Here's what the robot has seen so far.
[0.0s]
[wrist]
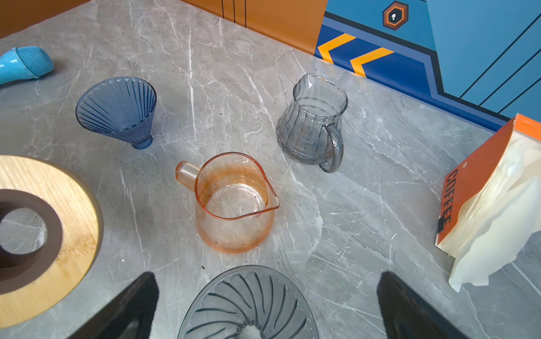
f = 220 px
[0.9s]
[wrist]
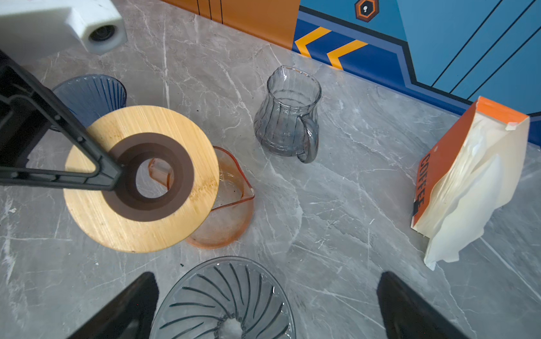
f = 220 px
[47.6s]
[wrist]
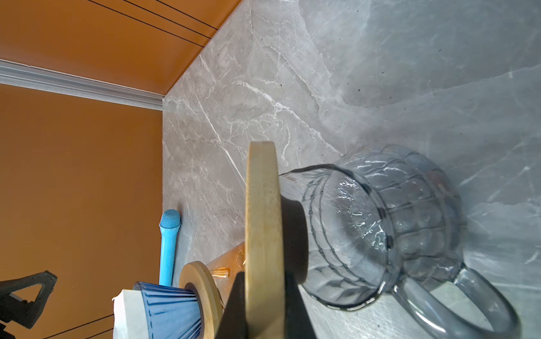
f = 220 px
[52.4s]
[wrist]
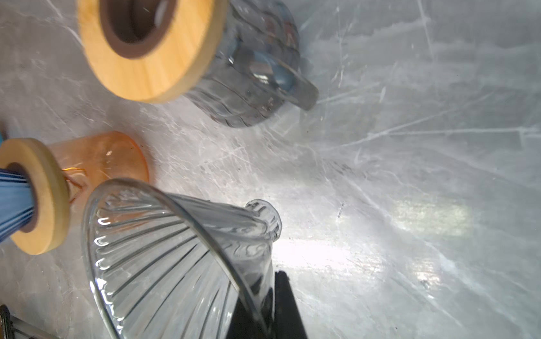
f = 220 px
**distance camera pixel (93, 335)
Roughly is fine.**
36 centimetres.

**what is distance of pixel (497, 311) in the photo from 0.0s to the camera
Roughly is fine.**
27 centimetres.

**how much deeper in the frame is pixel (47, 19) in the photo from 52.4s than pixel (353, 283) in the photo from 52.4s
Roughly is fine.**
12 centimetres.

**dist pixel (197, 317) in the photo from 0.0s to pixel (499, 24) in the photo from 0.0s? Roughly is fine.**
57 centimetres.

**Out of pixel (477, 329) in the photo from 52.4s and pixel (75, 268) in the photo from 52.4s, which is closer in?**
Pixel (477, 329) in the photo from 52.4s.

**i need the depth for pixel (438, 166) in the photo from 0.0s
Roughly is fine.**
37 centimetres.

